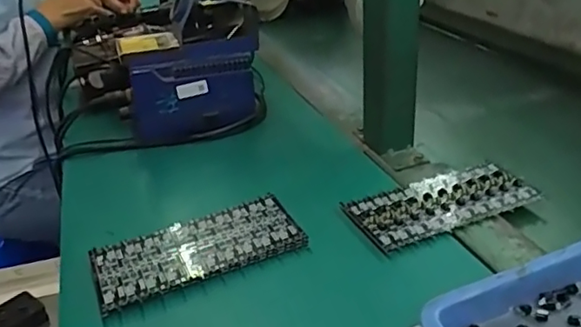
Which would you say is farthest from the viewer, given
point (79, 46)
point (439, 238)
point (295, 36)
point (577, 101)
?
point (295, 36)

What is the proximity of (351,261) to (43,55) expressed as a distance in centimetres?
72.3

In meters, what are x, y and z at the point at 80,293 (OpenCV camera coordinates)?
(-0.159, 0.098, 0.419)

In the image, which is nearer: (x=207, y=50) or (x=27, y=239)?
(x=207, y=50)

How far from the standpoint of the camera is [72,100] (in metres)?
0.79

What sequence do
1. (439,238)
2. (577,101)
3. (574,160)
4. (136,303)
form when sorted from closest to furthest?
(136,303)
(439,238)
(574,160)
(577,101)

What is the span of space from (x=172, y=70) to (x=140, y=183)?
13.6 cm

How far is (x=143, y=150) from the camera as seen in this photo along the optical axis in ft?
2.12

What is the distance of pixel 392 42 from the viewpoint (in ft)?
1.70

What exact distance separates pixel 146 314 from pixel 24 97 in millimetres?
734

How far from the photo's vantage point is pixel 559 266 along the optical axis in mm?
377

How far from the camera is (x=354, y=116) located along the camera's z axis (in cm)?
67.2

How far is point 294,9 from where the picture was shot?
4.007 ft

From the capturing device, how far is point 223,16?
0.84 m

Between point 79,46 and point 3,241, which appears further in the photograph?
point 3,241

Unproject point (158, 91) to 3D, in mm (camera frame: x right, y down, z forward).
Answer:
(-151, -82, 634)

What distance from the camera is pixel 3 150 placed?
98.7 cm

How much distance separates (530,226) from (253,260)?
239 millimetres

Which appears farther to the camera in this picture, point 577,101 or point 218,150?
point 577,101

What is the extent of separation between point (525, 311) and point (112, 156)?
47.0 cm

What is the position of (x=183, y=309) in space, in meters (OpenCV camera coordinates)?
(-0.078, 0.106, 0.404)

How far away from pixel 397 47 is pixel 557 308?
26.8 cm

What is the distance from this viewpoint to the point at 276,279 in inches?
16.70
